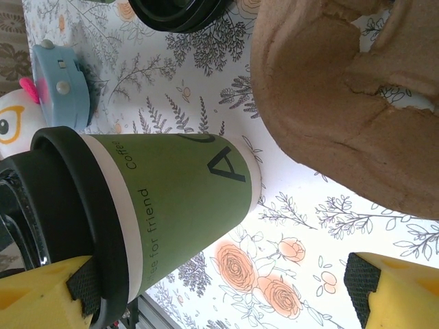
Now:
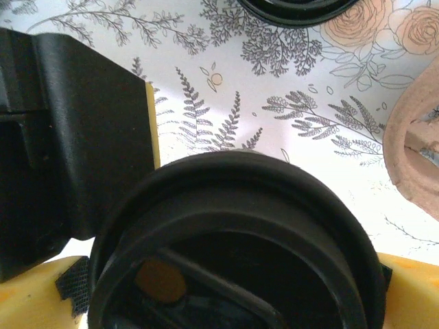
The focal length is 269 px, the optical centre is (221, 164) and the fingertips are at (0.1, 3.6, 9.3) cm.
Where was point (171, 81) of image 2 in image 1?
[165, 105]
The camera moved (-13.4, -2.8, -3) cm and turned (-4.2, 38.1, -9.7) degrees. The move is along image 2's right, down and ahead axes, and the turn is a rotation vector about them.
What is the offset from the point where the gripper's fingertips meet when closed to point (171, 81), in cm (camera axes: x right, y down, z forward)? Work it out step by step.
Same point in image 1: (165, 105)
Lens distortion: small
Corrected for the turn = (165, 105) rotated by (4.2, -38.1, 9.7) degrees = (-79, 14)
Parallax in x = -79 - 171 = -250 px
Pixels from centre = -79 - 221 = -300 px
Depth = (focal length · move right - pixels from centre · move ahead) / parallax = (269 · (-13.4) - (-300) · (-3)) / (-250) = (-3604.6 - 900) / (-250) = -4504.6 / (-250) = 18.0 cm
Right of the camera = (x - centre x) · depth / focal length = (171 - 221) · 18.0 / 269 = -3.3 cm
Down from the camera = (y - centre y) · depth / focal length = (81 - 164) · 18.0 / 269 = -5.6 cm
Offset = (right, down, depth) - fingertips = (-3.3, -5.6, 18.0) - (0.1, 3.6, 9.3) = (-3.4, -9.2, 8.7) cm
Between the fingers? no
